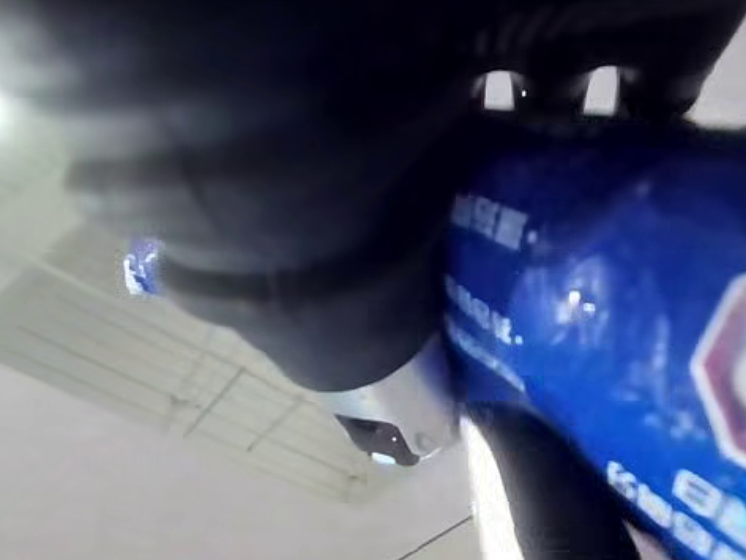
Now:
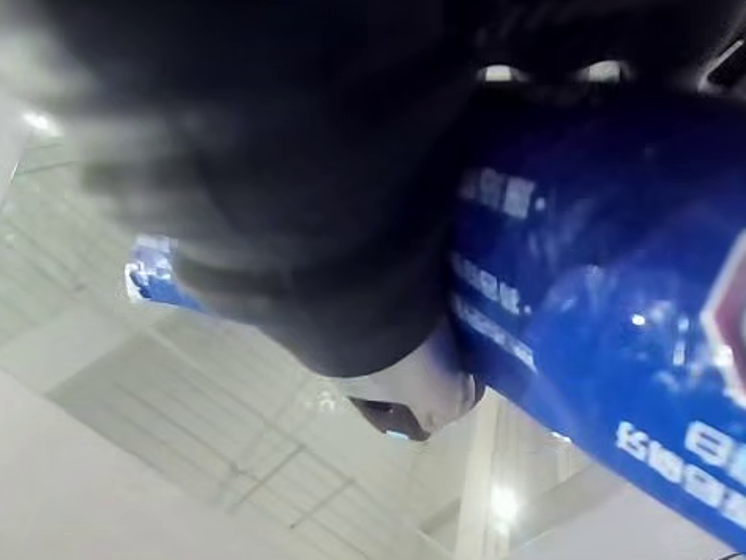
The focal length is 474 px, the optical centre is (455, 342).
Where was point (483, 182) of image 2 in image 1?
moved
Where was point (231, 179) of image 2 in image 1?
on the gripper
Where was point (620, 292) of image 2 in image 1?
moved
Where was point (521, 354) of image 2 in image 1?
moved
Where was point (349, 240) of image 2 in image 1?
on the gripper
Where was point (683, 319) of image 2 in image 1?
moved
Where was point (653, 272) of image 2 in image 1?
moved
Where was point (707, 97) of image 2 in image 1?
on the gripper
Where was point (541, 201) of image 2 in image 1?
moved
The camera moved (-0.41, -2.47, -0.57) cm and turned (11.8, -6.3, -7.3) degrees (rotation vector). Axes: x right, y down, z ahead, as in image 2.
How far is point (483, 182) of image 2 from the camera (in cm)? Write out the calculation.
Match in image 1: it moved, so can't triangulate
Depth ~ 7.1 cm
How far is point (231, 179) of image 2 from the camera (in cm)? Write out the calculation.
Match in image 1: it moves with the camera, so can't triangulate
Depth ~ 5.2 cm
